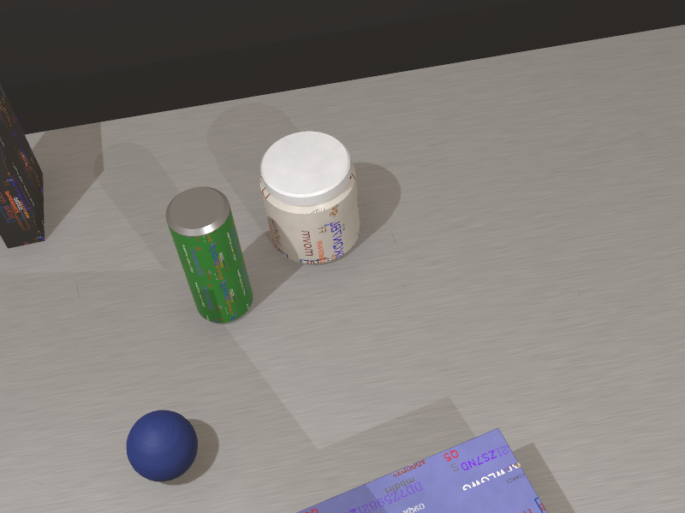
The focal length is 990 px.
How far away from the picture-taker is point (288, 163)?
0.874 m

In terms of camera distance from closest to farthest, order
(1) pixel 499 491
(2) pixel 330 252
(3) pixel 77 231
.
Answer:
(1) pixel 499 491 < (2) pixel 330 252 < (3) pixel 77 231

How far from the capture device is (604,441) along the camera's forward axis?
0.794 metres

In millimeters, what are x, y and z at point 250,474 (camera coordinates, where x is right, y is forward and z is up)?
(-75, 801, -178)

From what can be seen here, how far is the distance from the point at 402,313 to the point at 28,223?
37.1cm

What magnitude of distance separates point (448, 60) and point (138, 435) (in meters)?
0.952

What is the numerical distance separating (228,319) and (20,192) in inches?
9.06

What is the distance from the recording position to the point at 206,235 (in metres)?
0.793

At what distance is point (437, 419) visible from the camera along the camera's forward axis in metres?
0.818

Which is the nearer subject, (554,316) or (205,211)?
(205,211)

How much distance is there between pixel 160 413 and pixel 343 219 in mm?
240

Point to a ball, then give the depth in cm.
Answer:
(162,445), 76.4 cm

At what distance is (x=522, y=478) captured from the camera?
71.2cm

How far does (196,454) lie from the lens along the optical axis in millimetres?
793

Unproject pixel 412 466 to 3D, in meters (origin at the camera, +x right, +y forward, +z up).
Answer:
(0.051, 0.724, -0.155)

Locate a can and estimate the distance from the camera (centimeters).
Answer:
(210, 253), 81.0 centimeters

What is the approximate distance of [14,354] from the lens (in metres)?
0.892

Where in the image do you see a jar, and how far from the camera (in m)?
(310, 197), 0.851 m

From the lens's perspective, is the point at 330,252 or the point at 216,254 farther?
the point at 330,252

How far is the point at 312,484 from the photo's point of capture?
791 mm
